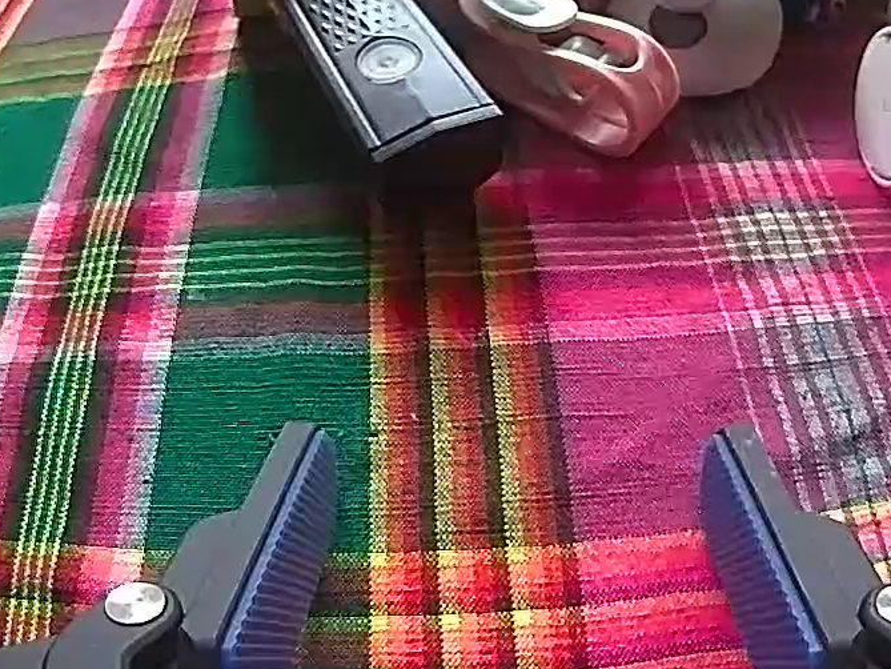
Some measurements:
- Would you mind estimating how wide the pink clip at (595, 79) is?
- Approximately 2.4 cm.
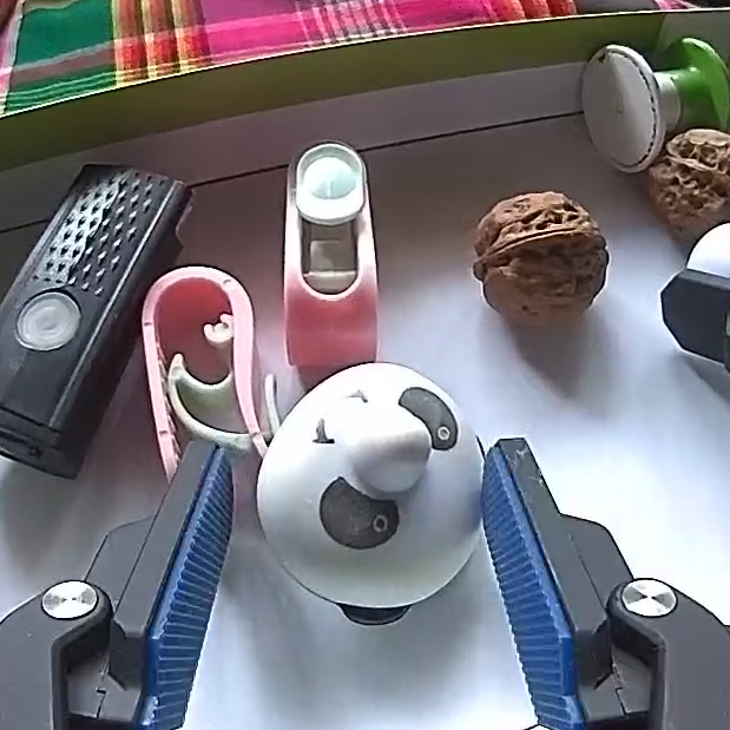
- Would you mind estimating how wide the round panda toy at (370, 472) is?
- Approximately 3.8 cm.
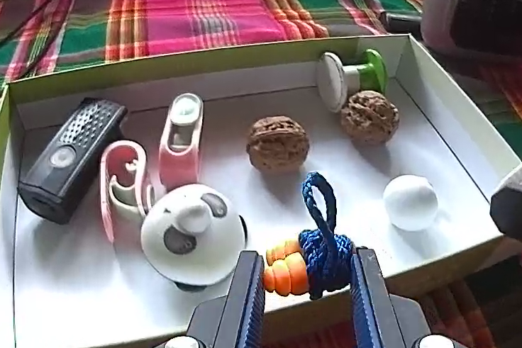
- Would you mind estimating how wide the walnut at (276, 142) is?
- Approximately 3.0 cm.
